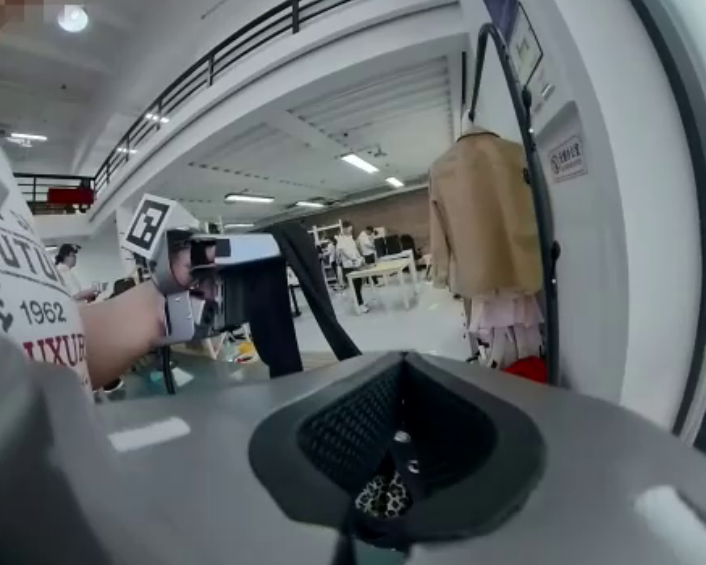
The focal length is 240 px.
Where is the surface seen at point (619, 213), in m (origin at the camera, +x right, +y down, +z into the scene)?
(0.560, -0.122, 0.312)

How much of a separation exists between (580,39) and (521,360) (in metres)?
1.271

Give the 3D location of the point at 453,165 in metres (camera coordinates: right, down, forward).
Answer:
(0.422, -0.504, 0.909)

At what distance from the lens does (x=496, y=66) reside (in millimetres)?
766

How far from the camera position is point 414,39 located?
1.179 meters

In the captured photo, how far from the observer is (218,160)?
3529 millimetres

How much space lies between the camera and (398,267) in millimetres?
4367

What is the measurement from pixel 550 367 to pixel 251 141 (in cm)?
390.0

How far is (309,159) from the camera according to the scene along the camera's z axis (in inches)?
165.20

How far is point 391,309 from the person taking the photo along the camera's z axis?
445.8cm

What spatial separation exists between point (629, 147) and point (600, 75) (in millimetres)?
177

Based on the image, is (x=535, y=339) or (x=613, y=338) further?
(x=535, y=339)

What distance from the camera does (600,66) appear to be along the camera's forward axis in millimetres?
213

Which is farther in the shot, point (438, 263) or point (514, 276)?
point (438, 263)

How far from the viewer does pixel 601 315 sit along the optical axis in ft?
1.572

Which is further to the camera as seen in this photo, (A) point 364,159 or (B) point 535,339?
(A) point 364,159

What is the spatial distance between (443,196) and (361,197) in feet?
16.664

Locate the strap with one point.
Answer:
(278,302)

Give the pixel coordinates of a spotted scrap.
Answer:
[385,493]
